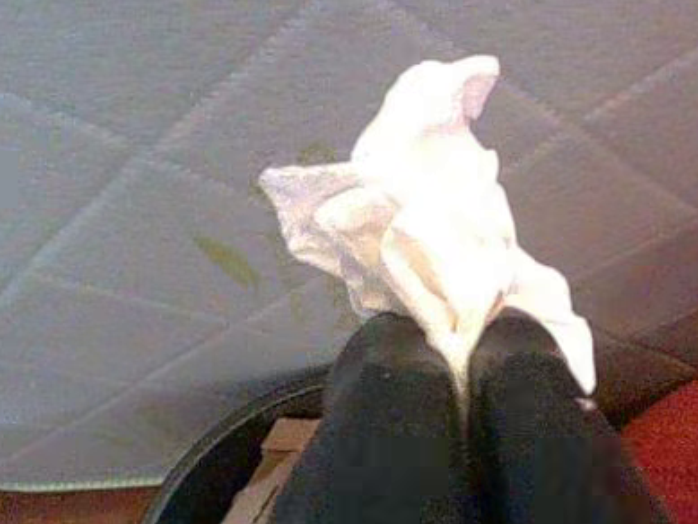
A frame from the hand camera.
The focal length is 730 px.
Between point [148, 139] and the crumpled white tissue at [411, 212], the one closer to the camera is the crumpled white tissue at [411, 212].
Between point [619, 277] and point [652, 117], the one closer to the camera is point [652, 117].
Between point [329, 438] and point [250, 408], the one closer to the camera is point [329, 438].
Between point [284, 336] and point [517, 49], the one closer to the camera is point [517, 49].
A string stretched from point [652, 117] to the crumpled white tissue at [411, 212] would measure nineteen centimetres.
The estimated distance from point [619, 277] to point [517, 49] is nineteen centimetres.
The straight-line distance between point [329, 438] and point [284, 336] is thirty-six centimetres.
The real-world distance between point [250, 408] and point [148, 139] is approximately twenty-five centimetres.
